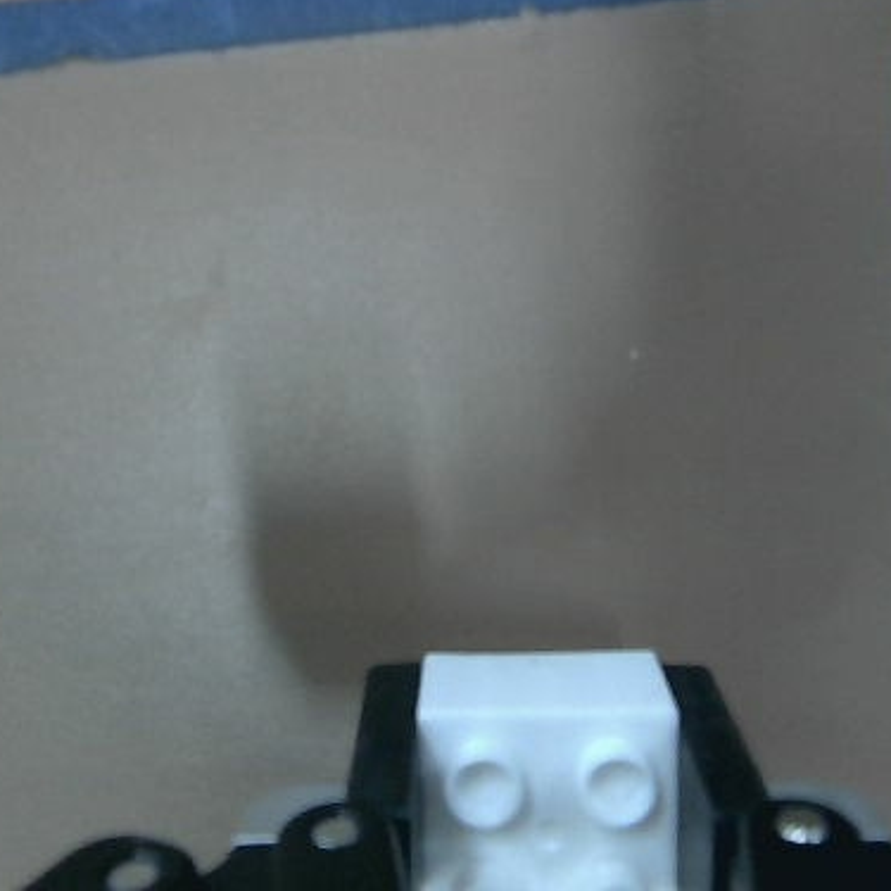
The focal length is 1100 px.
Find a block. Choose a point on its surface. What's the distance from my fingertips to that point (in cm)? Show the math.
Where the fingertips would meet: pixel (550, 720), depth ≈ 16.0 cm
Block: pixel (545, 749), depth ≈ 13.1 cm
Forward = object depth - fingertip depth = 13.1 - 16.0 = -2.9 cm
Right of the fingertips ≈ -0.3 cm
Down from the fingertips ≈ -0.7 cm
Total distance = √(forward² + right² + down²) = √((-2.9)² + (-0.3)² + (-0.7)²) = 3.0 cm
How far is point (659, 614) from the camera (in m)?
0.164
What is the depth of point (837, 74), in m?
0.156
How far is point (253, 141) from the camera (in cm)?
16.1
